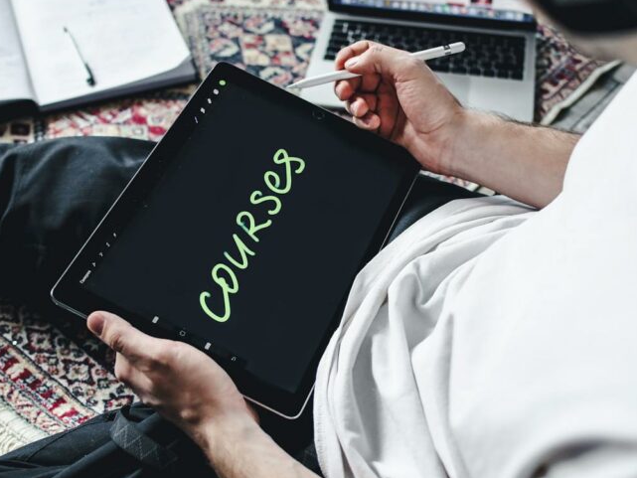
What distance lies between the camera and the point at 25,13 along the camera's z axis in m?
1.47

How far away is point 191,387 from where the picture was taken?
29.8 inches

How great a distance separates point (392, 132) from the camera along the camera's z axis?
3.29 ft

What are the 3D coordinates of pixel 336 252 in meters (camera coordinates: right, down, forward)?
(0.02, 0.02, 0.85)

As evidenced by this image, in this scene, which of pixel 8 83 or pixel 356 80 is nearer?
pixel 356 80

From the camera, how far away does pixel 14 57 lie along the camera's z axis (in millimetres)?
1370

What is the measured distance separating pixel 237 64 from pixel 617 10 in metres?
1.17

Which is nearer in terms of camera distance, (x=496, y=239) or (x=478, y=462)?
(x=478, y=462)

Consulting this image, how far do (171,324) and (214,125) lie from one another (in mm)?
239

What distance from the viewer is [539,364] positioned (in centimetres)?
52

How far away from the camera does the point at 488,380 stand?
0.56 m

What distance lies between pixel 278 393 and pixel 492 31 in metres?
0.90

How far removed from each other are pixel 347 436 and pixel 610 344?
0.31 meters

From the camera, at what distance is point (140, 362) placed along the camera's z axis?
2.55 feet

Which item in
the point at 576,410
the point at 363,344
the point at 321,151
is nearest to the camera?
the point at 576,410

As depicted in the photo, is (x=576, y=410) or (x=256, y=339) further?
(x=256, y=339)

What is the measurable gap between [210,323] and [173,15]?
923mm

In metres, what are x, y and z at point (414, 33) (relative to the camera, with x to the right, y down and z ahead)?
(0.18, -0.39, 1.39)

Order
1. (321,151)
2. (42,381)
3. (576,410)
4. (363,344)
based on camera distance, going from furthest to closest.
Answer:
1. (42,381)
2. (321,151)
3. (363,344)
4. (576,410)

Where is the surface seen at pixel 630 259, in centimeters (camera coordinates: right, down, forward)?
(21, 1, 49)

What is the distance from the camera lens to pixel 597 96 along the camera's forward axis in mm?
1382

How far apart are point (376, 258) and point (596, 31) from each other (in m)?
0.51

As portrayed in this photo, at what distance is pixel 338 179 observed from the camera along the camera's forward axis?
89 cm
